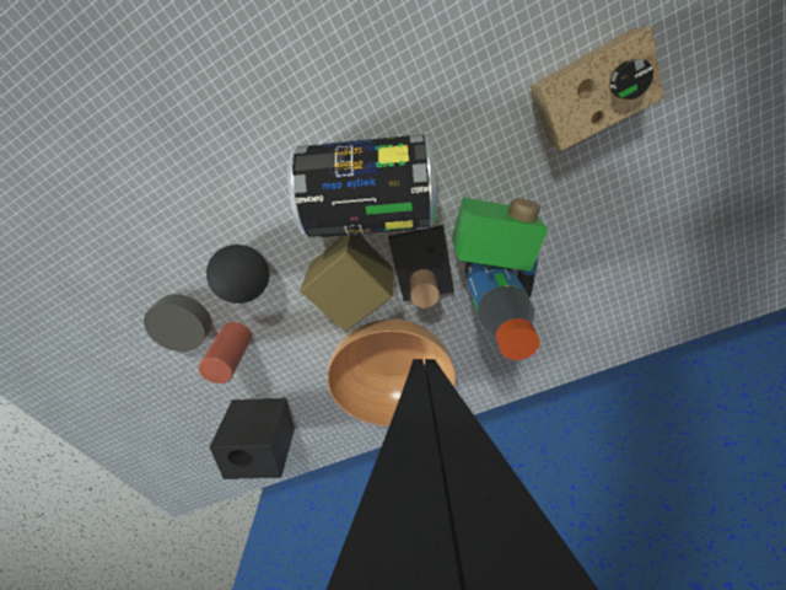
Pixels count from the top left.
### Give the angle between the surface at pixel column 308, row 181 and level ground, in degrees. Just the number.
28

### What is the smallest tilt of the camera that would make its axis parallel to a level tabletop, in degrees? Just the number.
59

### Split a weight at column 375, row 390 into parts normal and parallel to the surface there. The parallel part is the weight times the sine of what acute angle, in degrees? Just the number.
46

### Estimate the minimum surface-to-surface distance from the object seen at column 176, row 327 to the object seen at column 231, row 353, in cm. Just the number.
1.1

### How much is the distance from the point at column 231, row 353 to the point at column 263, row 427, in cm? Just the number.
11.3

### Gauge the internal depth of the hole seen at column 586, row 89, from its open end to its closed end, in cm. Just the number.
0.8

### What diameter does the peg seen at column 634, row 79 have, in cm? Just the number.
2.6

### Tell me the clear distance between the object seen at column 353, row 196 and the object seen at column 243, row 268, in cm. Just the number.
5.9

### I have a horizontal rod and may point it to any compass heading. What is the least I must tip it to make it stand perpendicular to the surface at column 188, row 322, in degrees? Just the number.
90

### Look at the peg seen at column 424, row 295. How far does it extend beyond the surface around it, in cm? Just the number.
2.8

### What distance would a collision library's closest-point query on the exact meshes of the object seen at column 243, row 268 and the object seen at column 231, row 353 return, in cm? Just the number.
5.2

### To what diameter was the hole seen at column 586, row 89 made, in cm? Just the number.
1.4

